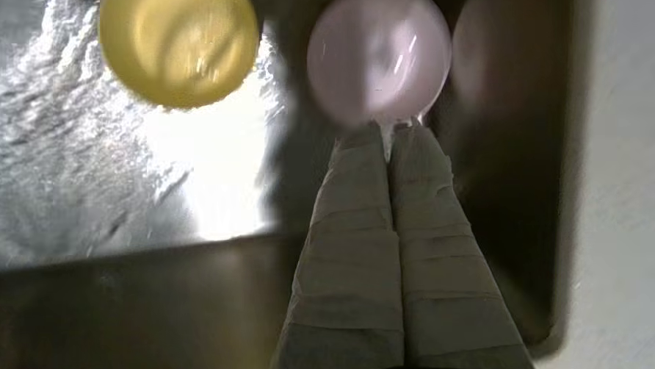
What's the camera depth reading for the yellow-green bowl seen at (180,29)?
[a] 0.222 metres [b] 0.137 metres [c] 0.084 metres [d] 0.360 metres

[d]

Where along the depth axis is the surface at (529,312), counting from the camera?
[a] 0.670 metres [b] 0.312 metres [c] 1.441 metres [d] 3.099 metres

[b]

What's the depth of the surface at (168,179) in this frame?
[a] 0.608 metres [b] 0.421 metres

[b]

